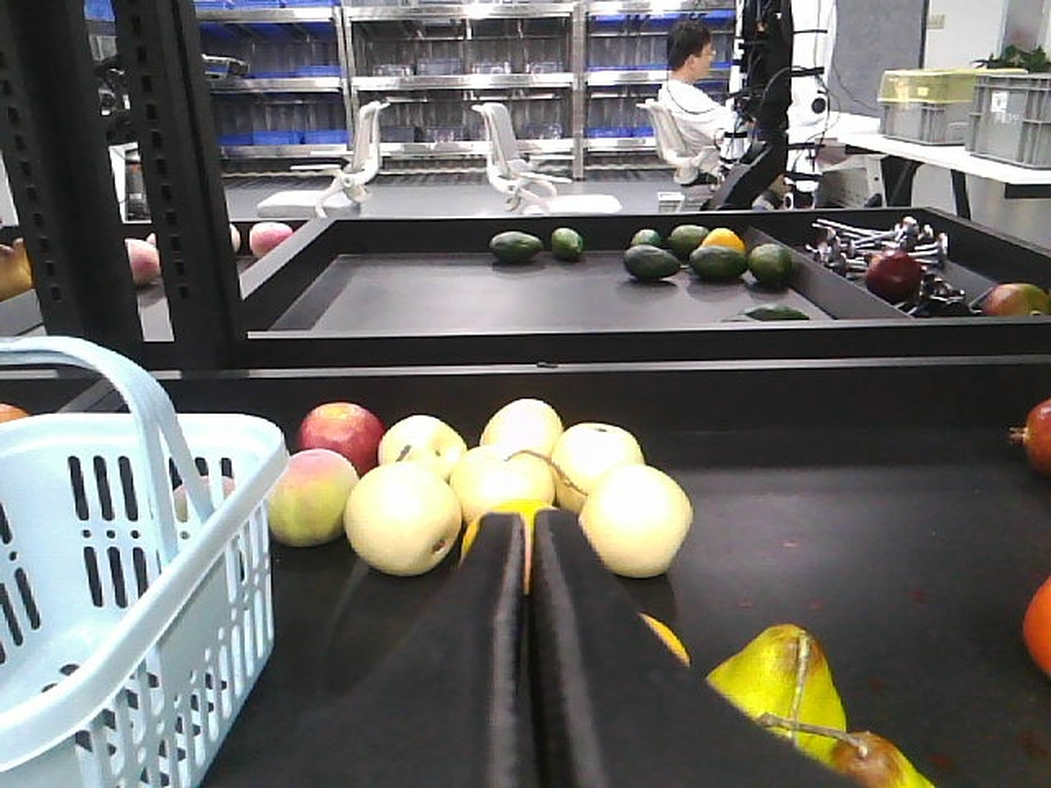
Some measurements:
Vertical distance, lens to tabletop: 0.37 metres
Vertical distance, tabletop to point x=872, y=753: 0.09 metres
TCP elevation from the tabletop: 0.30 metres
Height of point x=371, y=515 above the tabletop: 0.06 metres
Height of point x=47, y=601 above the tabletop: 0.04 metres
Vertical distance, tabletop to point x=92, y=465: 0.13 metres
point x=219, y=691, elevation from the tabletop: 0.05 metres
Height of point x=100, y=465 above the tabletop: 0.12 metres
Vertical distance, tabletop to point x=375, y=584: 0.00 metres
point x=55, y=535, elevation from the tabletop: 0.08 metres
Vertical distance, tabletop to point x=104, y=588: 0.04 metres
